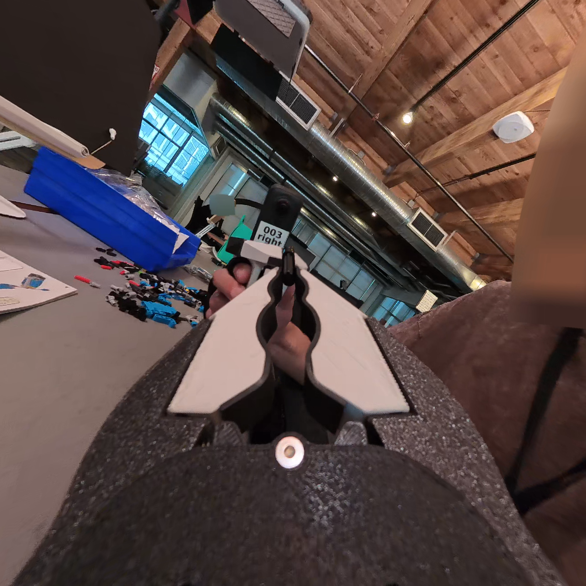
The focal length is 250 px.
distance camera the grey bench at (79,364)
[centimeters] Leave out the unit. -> 21.1
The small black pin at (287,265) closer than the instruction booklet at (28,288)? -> Yes
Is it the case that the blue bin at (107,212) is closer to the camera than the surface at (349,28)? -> Yes
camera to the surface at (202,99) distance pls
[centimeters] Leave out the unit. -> 472.7
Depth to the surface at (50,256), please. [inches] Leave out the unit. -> 12.9
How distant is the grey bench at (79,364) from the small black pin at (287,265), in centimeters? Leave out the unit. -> 20.8
